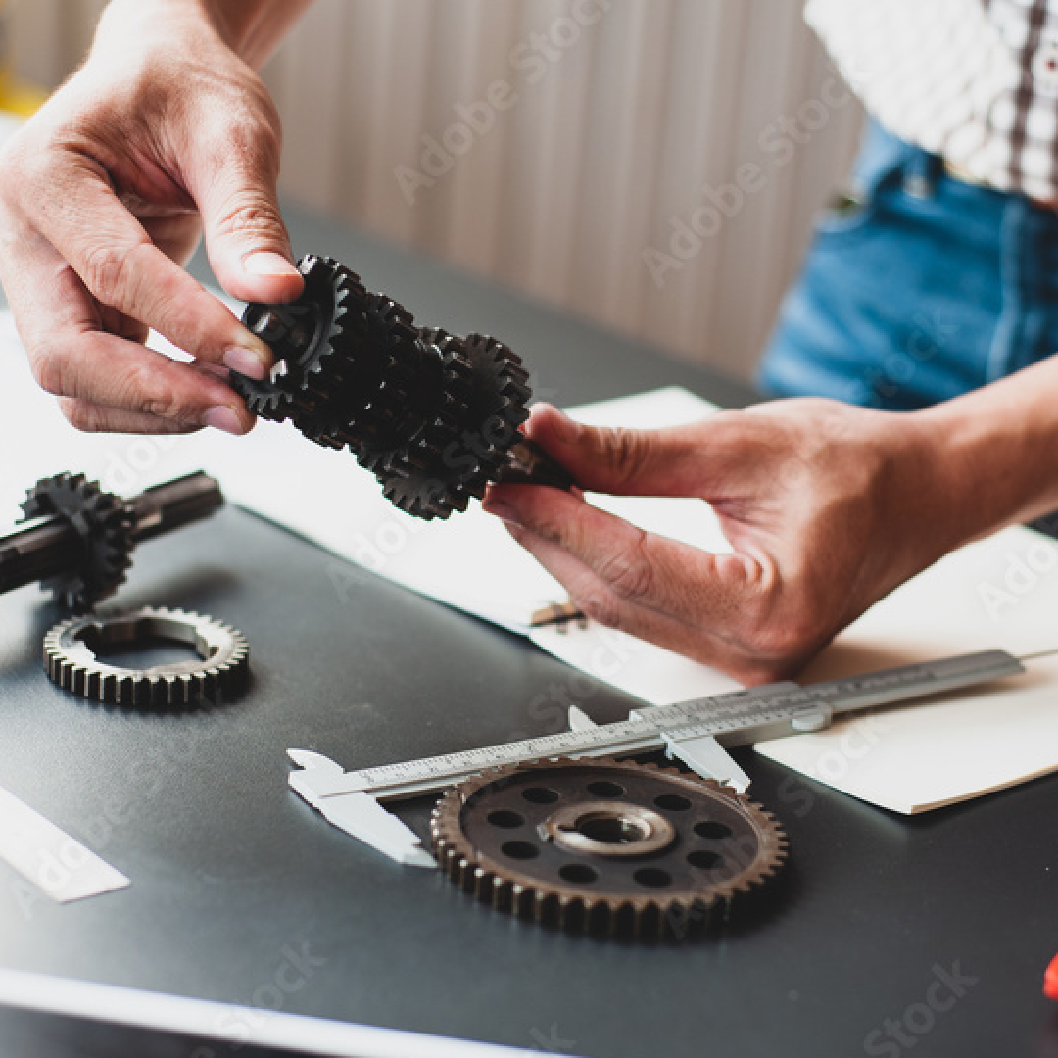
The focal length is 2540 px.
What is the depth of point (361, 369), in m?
0.822
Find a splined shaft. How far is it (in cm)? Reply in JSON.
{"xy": [396, 392], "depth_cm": 83.3}
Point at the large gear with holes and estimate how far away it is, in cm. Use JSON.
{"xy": [608, 845], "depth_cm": 74.9}
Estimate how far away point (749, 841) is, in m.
0.766
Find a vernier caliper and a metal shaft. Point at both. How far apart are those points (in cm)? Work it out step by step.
Vernier caliper: at (624, 739), depth ≈ 82.1 cm
Metal shaft: at (59, 543), depth ≈ 87.7 cm
Gap in the image plane ≈ 20.5 cm
Depth gap = 87.7 - 82.1 = 5.6 cm
Straight-line distance = √(gap in the image plane² + depth gap²) = √(20.5² + 5.6²) = 21.3 cm
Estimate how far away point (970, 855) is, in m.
0.793
